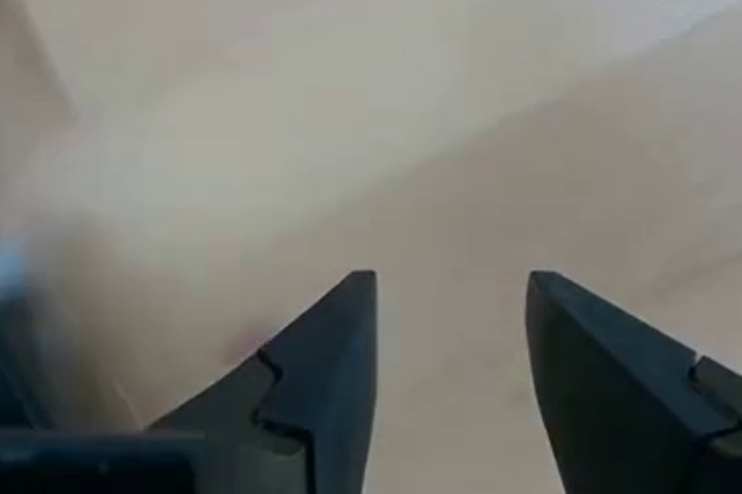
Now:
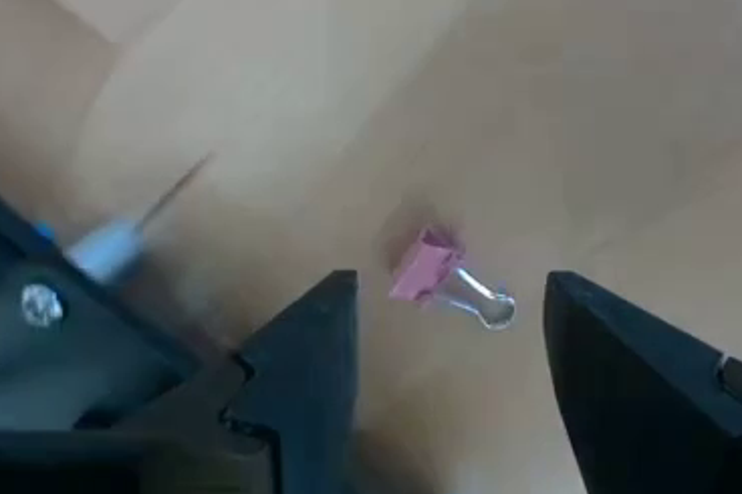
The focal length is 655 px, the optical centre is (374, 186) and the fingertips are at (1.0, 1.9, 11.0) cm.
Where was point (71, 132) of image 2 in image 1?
[3, 171]
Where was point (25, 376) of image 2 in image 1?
out of view
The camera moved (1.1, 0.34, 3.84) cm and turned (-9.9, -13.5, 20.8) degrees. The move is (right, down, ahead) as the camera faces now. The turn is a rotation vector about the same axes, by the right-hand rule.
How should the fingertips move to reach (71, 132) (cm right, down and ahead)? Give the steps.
In image 1: (3, 171)
Lens distortion: small
Without the rotation = (3, 171) rotated by (9.9, 13.5, -20.8) degrees = (180, 161)
Shift in x = 180 - 71 = 109 px
Pixels from centre = 180 - 374 = -194 px
Depth = (focal length × move right - pixels from centre × move ahead) / shift = (655 × 1.1 - (-194) × 3.84) / 109 = (720.5 - (-744.96)) / 109 = 1465.46 / 109 = 13.4 cm
Right of the camera = (x - centre x) × depth / focal length = (71 - 374) × 13.4 / 655 = -6.2 cm
Down from the camera = (y - centre y) × depth / focal length = (132 - 186) × 13.4 / 655 = -1.1 cm
Offset = (right, down, depth) - fingertips = (-6.2, -1.1, 13.4) - (1.0, 1.9, 11.0) = (-7.2, -3.0, 2.4) cm
Between the fingers? no
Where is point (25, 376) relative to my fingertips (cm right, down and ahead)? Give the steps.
In image 1: out of view, so can't triangulate
Depth by eye ≈ 14.3 cm
Right of the camera = (x - centre x) × depth / focal length = (25 - 374) × 14.3 / 655 = -7.6 cm
Down from the camera = (y - centre y) × depth / focal length = (376 - 186) × 14.3 / 655 = 4.1 cm
Offset = (right, down, depth) - fingertips = (-7.6, 4.1, 14.3) - (1.0, 1.9, 11.0) = (-8.6, 2.2, 3.3) cm
Between the fingers? no
